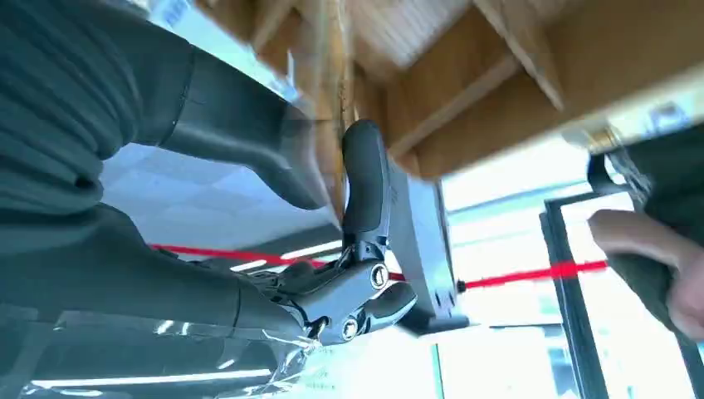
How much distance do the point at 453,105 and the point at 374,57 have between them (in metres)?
0.063

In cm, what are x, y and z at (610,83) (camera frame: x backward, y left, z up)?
(-18.2, -13.2, 6.1)

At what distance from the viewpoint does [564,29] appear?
0.200 m

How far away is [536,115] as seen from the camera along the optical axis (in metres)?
0.204

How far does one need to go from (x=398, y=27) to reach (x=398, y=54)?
19 mm

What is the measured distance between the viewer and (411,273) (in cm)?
120.4

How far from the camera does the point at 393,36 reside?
0.224 m

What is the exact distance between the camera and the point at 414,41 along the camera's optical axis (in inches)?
8.89

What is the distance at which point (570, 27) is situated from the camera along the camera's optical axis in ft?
0.652

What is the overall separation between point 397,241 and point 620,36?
109.5 centimetres

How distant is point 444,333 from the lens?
115.6cm

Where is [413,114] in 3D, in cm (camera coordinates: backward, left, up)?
(-23.5, -4.0, 5.7)

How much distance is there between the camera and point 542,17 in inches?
7.84

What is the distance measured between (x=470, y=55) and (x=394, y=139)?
68 mm

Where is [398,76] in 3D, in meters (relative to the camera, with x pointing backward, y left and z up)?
(-0.249, -0.032, 0.087)

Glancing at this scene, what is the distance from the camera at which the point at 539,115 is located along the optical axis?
8.00 inches
